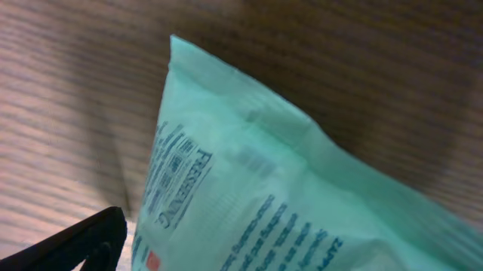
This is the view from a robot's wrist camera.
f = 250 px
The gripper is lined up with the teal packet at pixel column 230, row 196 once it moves 0 centimetres to the left and 4 centimetres up.
